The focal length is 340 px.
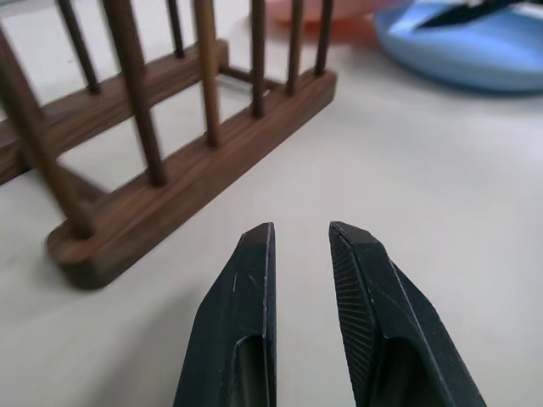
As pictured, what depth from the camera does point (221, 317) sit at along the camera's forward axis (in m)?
0.064

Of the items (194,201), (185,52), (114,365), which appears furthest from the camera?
(185,52)

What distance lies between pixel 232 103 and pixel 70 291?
6.51 inches

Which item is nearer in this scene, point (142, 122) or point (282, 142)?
point (142, 122)

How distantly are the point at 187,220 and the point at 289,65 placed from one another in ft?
0.374

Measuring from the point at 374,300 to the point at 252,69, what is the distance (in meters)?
0.148

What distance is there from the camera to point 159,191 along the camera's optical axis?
15.0cm

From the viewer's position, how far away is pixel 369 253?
0.075 meters

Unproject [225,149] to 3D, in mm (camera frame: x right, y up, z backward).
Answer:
(-24, 29, -174)

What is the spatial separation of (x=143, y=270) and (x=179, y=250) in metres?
0.017

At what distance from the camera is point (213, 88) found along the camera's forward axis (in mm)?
152

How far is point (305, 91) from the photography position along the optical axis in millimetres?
221

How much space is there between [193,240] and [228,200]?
0.100ft

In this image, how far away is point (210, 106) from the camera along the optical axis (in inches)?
6.20

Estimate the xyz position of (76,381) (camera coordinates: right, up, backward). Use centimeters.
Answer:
(-6.4, -5.8, -10.8)

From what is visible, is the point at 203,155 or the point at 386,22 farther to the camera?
the point at 386,22

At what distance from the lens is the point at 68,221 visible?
0.405 feet

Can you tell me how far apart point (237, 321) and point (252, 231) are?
0.102 ft

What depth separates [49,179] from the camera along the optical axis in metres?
0.109

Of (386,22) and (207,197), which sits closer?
(207,197)

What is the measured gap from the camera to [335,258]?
0.091m

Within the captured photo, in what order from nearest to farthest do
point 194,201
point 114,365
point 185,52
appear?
1. point 114,365
2. point 194,201
3. point 185,52

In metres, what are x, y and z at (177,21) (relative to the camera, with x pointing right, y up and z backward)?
(-0.067, 0.132, -0.237)
